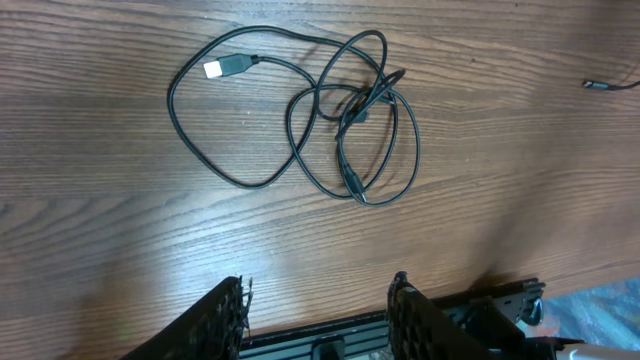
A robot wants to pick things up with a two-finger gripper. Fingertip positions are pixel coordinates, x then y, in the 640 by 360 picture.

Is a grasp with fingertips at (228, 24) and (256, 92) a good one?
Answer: No

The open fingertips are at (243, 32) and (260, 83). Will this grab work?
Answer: No

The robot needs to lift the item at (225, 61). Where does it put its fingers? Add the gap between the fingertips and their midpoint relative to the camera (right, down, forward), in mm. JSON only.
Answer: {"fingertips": [[235, 38], [248, 82]], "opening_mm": 39, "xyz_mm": [-71, -107, 291]}

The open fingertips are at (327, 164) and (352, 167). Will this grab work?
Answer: No

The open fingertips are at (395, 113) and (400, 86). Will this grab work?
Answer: No

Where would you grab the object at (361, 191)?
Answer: [[324, 156], [352, 132]]

